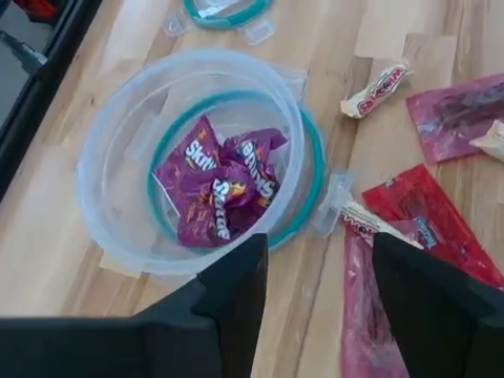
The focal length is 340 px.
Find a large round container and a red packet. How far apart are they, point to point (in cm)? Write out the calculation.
Large round container: at (193, 75), depth ≈ 26.8 cm
Red packet: at (408, 198), depth ≈ 27.2 cm
Difference across the image ≈ 19.8 cm
Depth difference = 27.2 - 26.8 = 0.4 cm
Total distance = sqrt(difference across the image^2 + depth difference^2) = sqrt(19.8^2 + 0.4^2) = 19.8 cm
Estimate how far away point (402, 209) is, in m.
0.270
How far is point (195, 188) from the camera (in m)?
0.263
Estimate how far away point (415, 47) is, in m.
0.315
